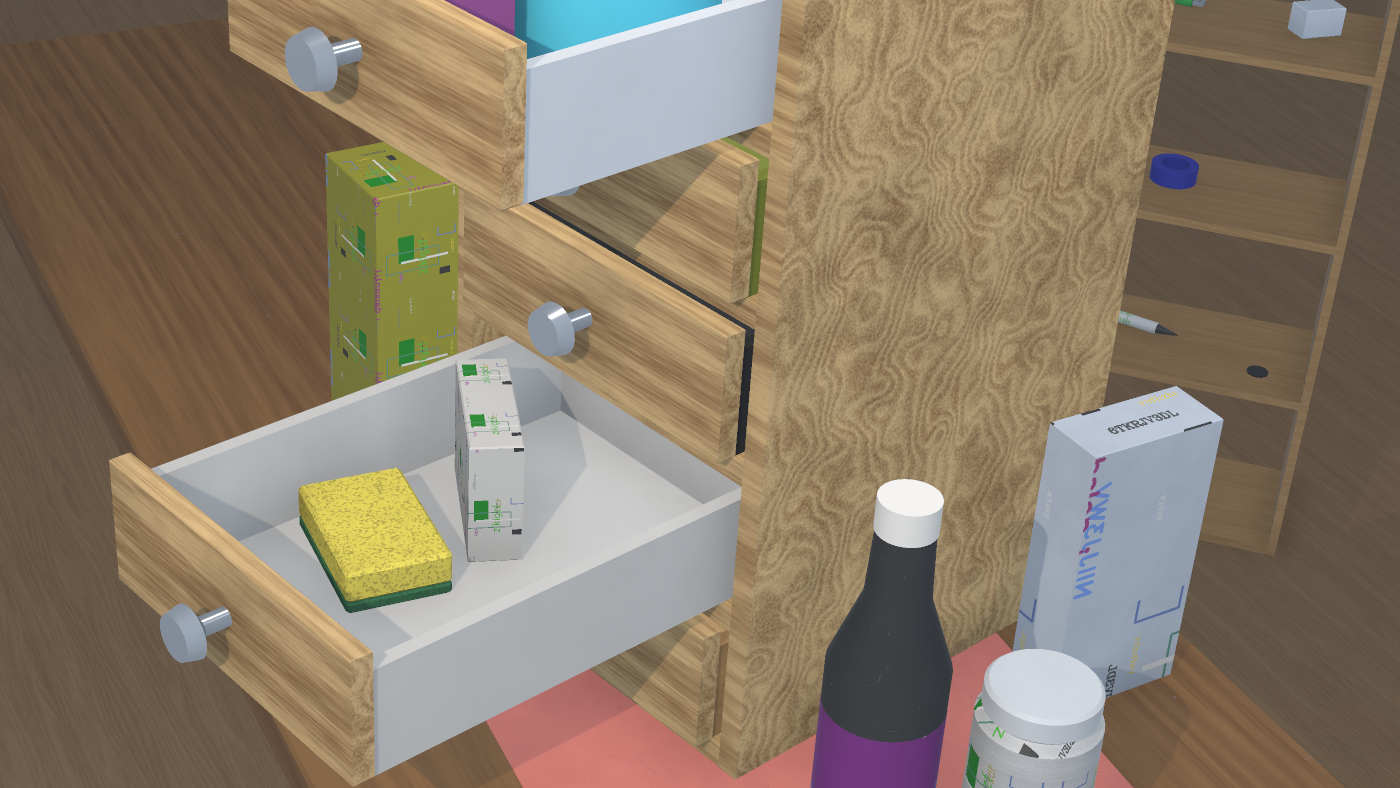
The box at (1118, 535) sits 4.0 ft from the camera.
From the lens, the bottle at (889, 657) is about 3.5 ft away.
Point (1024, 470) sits 4.2 ft from the camera.
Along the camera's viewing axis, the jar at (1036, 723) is 3.5 ft out.
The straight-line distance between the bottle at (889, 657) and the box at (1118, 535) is 0.7 ft.
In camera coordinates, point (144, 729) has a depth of 7.4 ft.
